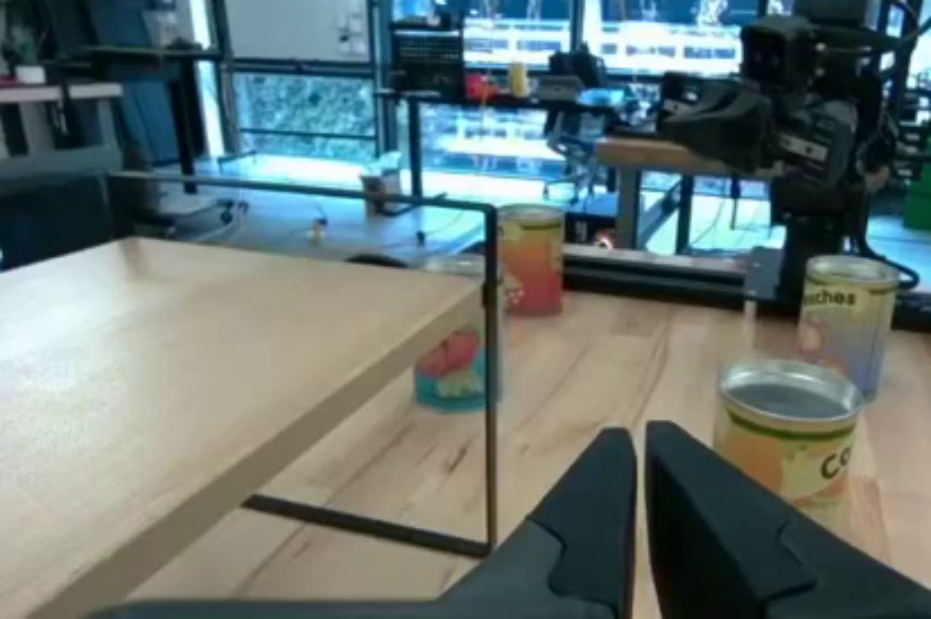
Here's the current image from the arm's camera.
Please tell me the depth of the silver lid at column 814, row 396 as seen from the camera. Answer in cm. 34.8 centimetres
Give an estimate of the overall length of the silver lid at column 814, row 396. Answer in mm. 67 millimetres
